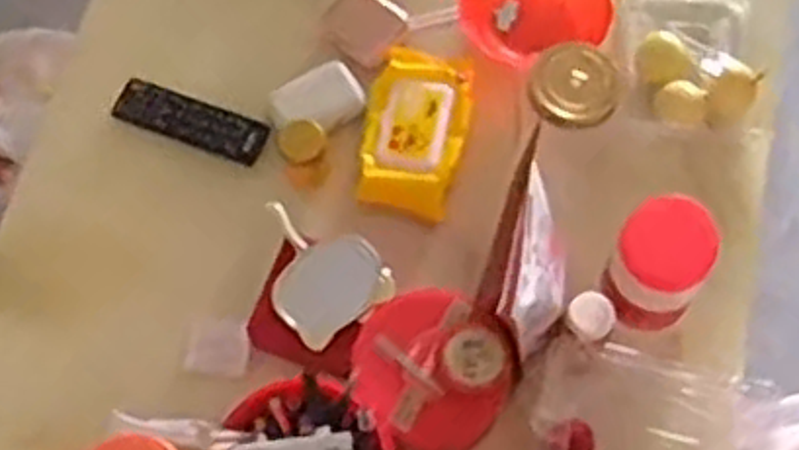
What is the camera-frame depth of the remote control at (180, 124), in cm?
107.9
